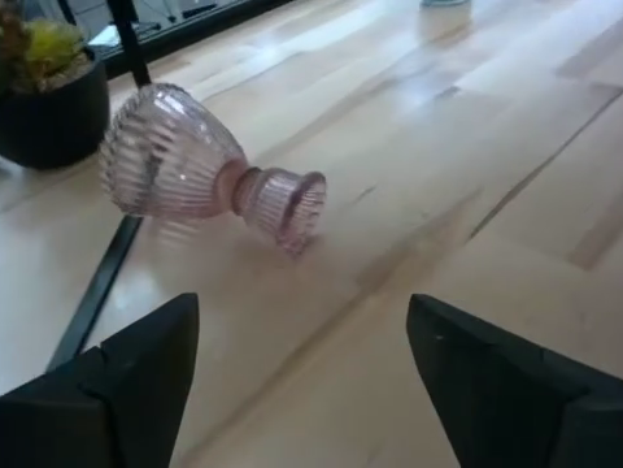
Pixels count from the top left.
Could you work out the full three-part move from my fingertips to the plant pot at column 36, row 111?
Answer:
left by 6.0 in; up by 1.6 in; forward by 6.7 in
